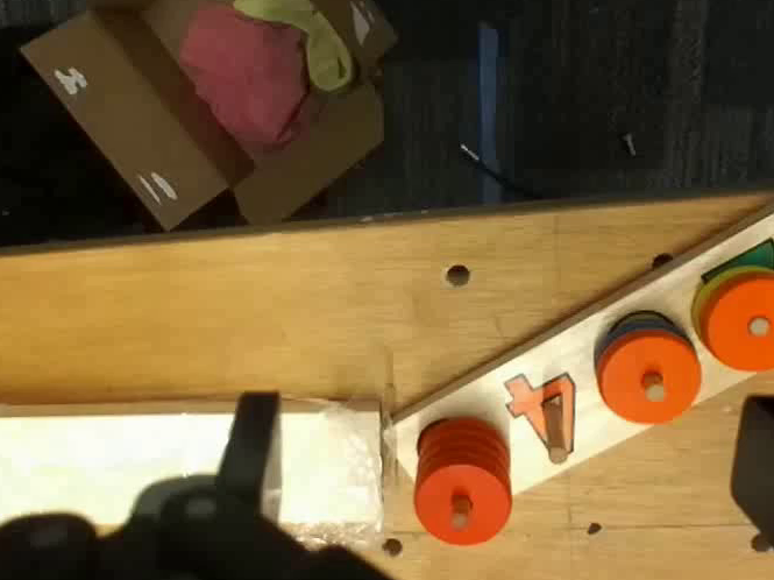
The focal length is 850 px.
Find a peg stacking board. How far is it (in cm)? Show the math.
Location: (758, 295)
Endpoints: (629, 285), (693, 403)
Apparent size = √((693 − 629)² + (403 − 285)²) = 134 px
True size ≈ 4.9 cm
Depth = focal length × true size ÷ apparent size = 850 × 4.9 ÷ 134 = 31.1 cm
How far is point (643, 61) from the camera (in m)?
1.150
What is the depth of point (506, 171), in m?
1.219
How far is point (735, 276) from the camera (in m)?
0.306
